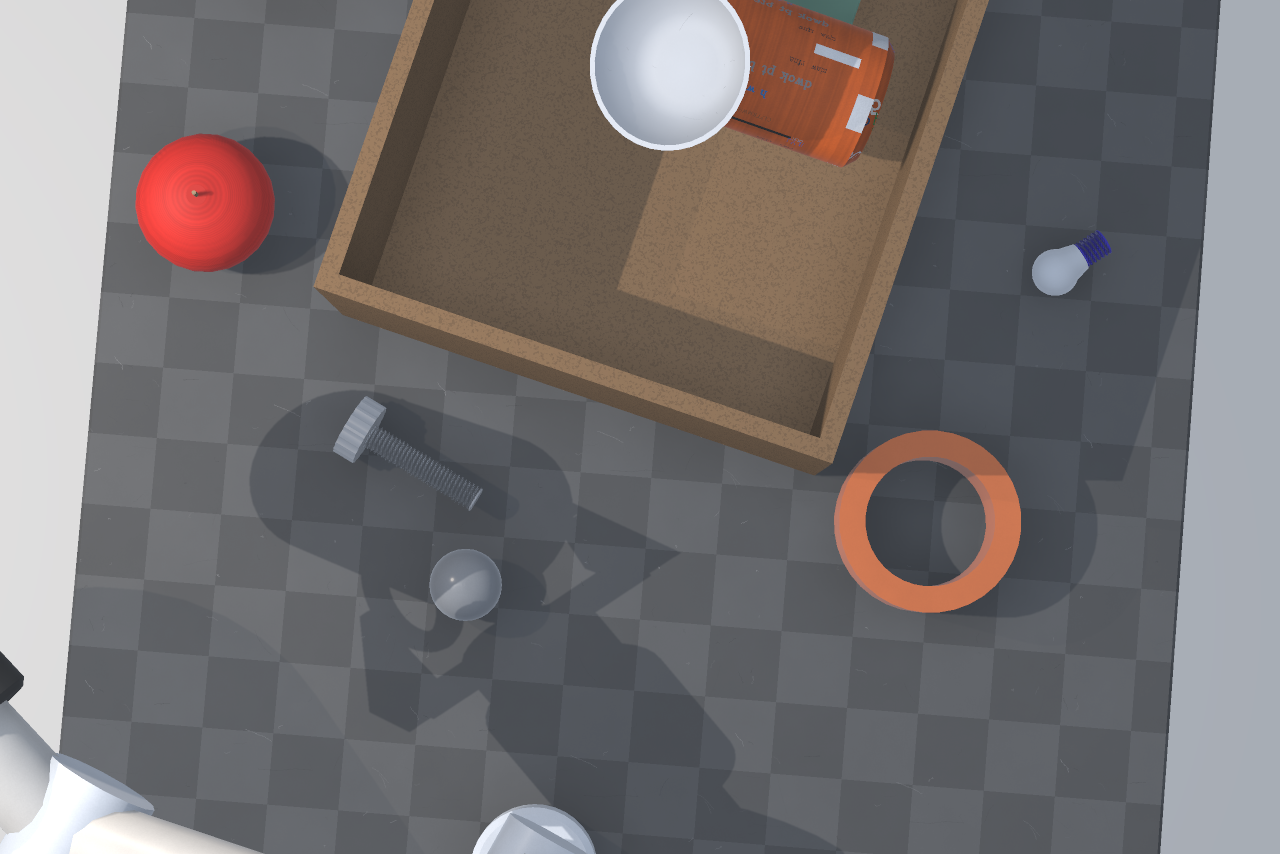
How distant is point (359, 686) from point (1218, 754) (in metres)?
0.996

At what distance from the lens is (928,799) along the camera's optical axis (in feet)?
6.050

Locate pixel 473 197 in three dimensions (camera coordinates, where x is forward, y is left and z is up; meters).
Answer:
(1.861, 0.100, 0.138)

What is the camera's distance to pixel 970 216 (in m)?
1.863

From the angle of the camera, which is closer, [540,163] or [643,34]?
[643,34]

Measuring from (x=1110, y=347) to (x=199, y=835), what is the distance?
68.2 cm

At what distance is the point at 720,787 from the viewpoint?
184.4 centimetres

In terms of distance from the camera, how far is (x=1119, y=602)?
1851 mm

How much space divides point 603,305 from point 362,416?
161 mm

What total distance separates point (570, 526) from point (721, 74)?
0.299 metres

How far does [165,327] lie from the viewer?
1.859 m

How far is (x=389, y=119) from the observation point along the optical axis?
5.561ft

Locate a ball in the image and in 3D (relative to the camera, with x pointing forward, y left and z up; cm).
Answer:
(465, 584), at (180.8, 10.2, -9.2)

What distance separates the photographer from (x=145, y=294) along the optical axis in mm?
1860

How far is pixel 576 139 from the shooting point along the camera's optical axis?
6.111ft

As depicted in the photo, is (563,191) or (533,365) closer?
(533,365)

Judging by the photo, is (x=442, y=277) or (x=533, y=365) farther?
(x=442, y=277)

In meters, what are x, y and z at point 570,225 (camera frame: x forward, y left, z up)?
(1.860, 0.042, 0.121)
